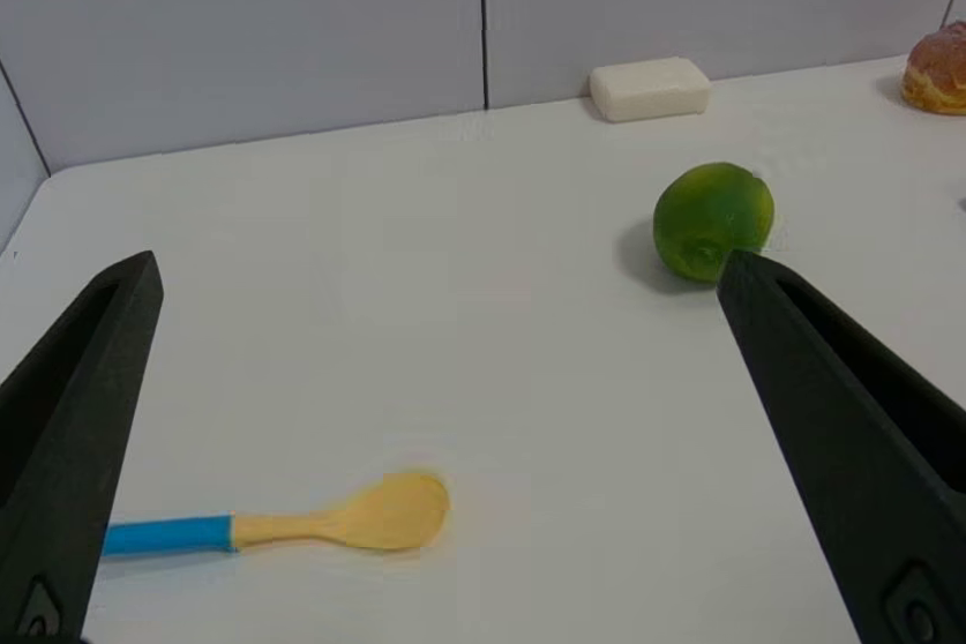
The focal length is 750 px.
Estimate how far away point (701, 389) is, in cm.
39.3
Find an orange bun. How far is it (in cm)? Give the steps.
Position in the image: (965, 62)
Edges: (963, 21), (963, 113)
Span in the image = 113 - 21 = 92 px
Physical span ~ 6.9 cm
Distance from the camera = focal length * physical span / span in the image = 750 * 6.9 / 92 = 56.2 cm
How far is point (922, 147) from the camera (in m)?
0.546
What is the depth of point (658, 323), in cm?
43.5
